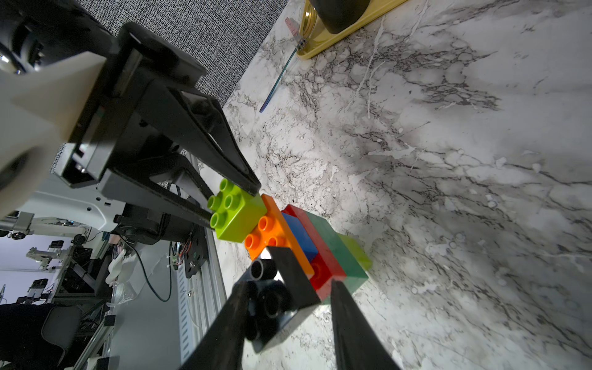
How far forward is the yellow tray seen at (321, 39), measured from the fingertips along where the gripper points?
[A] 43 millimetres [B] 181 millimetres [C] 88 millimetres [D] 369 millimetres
[D]
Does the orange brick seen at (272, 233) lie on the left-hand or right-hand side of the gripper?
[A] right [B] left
[B]
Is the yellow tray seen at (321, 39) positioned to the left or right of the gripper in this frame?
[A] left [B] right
[B]
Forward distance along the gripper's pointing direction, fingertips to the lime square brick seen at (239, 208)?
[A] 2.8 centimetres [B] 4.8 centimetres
[B]
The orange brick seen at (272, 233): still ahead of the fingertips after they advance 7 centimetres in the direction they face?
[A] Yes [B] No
[B]
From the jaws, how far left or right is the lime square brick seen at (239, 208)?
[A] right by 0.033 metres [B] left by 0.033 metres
[B]
